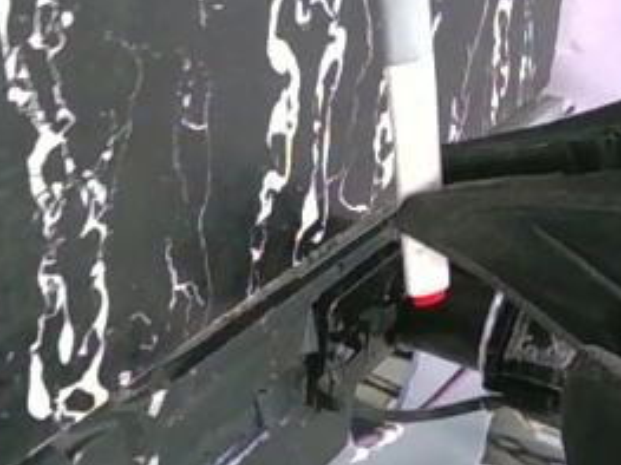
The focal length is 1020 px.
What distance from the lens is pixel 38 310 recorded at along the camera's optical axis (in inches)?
12.92

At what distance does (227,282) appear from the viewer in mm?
430

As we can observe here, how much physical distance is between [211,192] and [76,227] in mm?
78

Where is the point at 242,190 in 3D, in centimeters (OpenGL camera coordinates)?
(-2.9, 1.7, -42.0)

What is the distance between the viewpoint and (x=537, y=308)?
289mm

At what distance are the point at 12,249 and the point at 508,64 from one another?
1.450ft

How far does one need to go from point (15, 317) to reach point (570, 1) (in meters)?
0.562

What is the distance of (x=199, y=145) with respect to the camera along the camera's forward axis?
1.263 ft

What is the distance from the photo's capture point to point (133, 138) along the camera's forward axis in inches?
13.71

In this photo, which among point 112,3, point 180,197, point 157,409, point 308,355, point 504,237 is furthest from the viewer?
point 308,355

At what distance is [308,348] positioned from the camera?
51.8 cm

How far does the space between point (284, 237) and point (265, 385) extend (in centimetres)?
7.6

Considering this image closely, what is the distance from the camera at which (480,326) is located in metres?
0.556

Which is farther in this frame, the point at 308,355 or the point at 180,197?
the point at 308,355

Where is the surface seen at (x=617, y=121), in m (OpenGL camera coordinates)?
(0.082, 0.030, -0.279)

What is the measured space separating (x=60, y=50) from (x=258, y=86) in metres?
0.119

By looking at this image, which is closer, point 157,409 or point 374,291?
point 157,409

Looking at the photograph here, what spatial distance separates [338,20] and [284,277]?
0.392ft

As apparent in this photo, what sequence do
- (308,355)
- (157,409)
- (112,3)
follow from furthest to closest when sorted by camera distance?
(308,355)
(157,409)
(112,3)

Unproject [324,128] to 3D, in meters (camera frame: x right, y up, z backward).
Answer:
(0.006, 0.048, -0.471)

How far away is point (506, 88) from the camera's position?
0.681 m

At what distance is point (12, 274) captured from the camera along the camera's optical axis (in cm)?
31.3

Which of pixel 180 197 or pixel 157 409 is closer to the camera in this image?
pixel 180 197
